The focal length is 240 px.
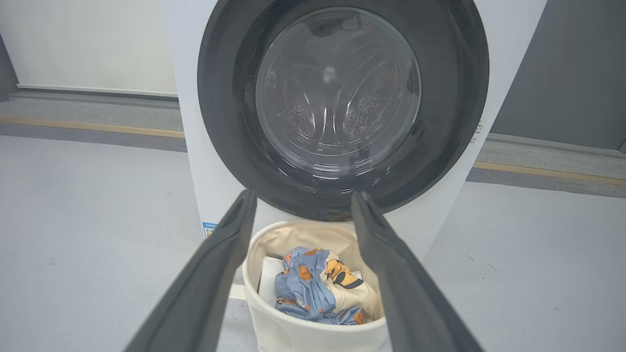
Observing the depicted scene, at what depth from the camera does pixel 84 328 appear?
52.9cm

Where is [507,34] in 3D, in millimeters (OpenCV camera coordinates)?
(310, -216, 367)

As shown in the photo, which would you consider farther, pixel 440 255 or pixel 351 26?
pixel 440 255

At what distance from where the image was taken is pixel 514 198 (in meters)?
1.106

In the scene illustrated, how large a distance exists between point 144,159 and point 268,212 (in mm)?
954

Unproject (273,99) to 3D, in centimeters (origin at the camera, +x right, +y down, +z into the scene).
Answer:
(-7.7, -13.8, 47.2)

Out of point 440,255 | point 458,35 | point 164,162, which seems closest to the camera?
point 458,35

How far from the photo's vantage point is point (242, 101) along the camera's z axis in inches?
17.82

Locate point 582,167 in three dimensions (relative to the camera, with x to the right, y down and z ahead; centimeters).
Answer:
(142.9, -1.5, 120.2)

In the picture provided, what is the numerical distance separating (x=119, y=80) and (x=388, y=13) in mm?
1658

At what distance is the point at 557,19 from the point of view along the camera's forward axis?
42.99 inches

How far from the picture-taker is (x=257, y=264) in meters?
0.525

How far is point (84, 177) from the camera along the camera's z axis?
102.2cm

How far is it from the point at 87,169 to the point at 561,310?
1.858m

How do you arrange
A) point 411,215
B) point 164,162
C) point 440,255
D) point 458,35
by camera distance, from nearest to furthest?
point 458,35, point 411,215, point 440,255, point 164,162

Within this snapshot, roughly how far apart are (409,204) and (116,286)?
79.4 cm

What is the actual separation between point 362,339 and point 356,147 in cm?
34.9

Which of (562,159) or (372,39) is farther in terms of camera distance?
(562,159)

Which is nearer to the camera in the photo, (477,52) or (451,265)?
(477,52)

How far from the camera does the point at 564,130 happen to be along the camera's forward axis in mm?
1404

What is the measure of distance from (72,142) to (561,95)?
108.41 inches

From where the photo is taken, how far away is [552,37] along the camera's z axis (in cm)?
113.8

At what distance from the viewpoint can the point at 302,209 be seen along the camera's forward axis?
0.536 meters
